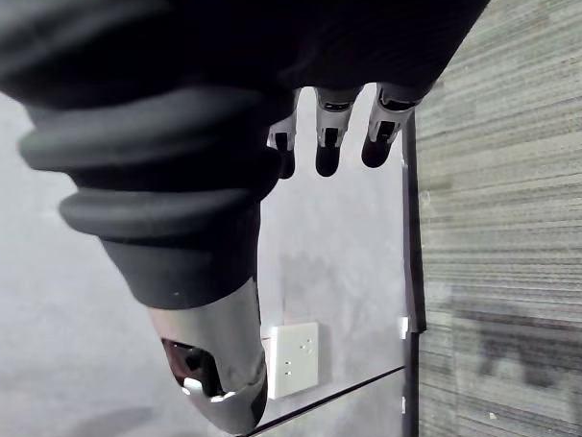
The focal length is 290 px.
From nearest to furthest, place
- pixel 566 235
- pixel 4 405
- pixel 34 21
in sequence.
pixel 34 21 → pixel 4 405 → pixel 566 235

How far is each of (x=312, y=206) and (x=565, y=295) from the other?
0.46 metres

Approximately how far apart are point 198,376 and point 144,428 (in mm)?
256

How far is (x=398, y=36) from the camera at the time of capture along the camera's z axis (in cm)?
7.1

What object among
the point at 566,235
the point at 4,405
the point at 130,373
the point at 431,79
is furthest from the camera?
the point at 566,235

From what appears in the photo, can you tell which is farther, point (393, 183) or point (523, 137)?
point (393, 183)

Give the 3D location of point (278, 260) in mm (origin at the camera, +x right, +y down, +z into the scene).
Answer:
(-17, 60, 406)

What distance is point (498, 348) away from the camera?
1.781 ft

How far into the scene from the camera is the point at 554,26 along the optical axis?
56.6 centimetres

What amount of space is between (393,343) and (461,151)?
1.464ft

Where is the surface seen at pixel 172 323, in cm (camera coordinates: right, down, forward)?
(-2.7, 2.4, 6.4)

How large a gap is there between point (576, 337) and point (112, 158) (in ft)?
2.26

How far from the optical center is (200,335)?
0.217 feet

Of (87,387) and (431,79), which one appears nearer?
(431,79)

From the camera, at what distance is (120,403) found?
237 millimetres

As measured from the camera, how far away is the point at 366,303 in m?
0.56

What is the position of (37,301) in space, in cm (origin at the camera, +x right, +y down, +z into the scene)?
(-19.1, 6.2, 21.0)

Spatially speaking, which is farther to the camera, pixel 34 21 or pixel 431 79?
pixel 431 79

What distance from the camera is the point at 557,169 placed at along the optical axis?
0.53m

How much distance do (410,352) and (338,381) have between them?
0.26 metres

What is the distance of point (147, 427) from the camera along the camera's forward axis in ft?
0.82

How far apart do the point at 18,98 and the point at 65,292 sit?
9.23 inches

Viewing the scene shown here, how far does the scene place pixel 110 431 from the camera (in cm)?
22.9
